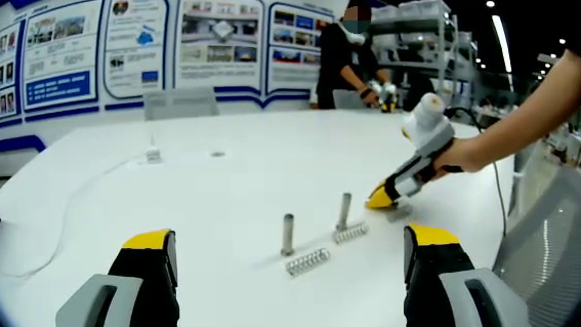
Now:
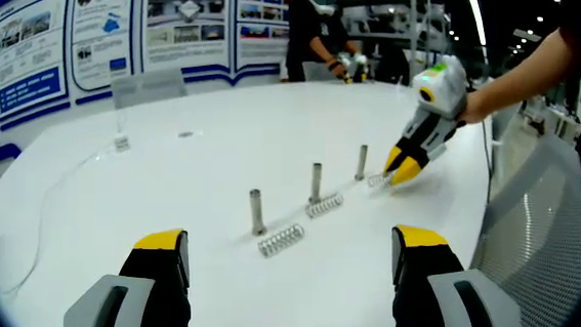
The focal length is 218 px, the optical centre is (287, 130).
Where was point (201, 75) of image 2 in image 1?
[232, 95]
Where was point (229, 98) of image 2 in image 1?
[260, 122]
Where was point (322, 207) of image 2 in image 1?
[348, 234]
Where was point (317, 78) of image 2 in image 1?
[347, 106]
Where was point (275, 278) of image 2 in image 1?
[299, 297]
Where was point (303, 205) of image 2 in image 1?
[331, 231]
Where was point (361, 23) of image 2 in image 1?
[390, 51]
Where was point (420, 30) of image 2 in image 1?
[448, 58]
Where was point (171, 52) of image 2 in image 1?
[203, 70]
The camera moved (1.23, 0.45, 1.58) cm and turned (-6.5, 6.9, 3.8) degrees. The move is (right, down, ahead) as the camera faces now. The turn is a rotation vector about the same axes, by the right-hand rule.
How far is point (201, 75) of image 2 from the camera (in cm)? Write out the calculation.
Same point in image 1: (232, 95)
Lens distortion: too large to triangulate
Estimated depth ≈ 211.8 cm
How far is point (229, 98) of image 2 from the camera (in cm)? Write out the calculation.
Same point in image 1: (260, 122)
Lens distortion: small
Without the rotation = (260, 122) rotated by (6.5, -6.9, -3.8) degrees = (231, 99)
Parallax in x = 231 − 229 = 2 px, too small to triangulate
Estimated depth ≈ 92.0 cm
